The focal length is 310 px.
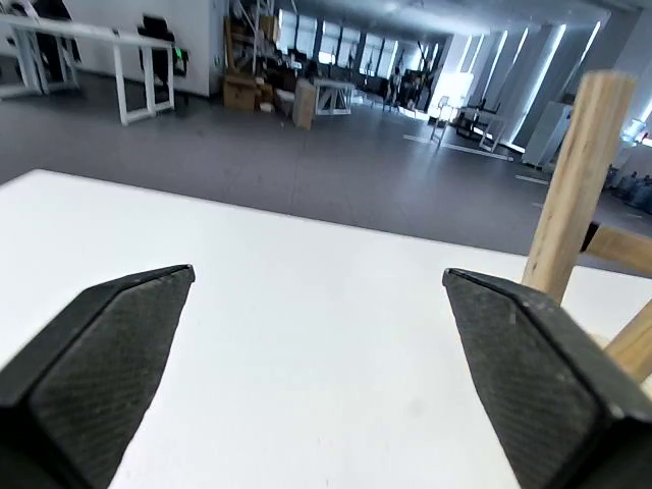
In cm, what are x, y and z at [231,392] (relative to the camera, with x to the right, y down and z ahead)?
(-6.7, 9.3, 21.9)

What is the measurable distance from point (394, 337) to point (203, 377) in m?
0.171

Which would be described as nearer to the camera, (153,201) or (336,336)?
(336,336)

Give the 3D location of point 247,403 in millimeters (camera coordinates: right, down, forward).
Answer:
(-55, 99, 214)

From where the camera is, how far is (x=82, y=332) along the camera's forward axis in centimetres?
5.6

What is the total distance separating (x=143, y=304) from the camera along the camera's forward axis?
74 millimetres

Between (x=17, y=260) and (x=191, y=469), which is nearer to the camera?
(x=191, y=469)

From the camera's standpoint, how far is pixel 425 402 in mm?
240

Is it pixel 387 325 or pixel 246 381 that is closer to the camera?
pixel 246 381

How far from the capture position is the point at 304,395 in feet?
0.745

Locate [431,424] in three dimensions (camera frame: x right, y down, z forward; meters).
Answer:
(0.077, 0.120, 0.227)

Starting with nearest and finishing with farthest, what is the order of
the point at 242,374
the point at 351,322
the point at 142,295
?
the point at 142,295
the point at 242,374
the point at 351,322

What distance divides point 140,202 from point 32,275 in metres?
0.167

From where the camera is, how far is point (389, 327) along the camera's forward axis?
0.307 meters

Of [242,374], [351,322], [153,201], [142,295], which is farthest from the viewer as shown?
[153,201]

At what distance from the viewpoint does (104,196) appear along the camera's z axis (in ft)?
1.317

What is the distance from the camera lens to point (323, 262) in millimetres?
384

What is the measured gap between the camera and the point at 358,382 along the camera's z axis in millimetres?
245

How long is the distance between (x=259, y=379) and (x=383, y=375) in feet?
0.330

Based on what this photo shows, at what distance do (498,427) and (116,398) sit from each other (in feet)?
0.268

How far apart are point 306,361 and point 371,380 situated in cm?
5.5

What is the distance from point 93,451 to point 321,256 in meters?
0.343

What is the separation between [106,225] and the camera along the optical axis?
1.151 ft
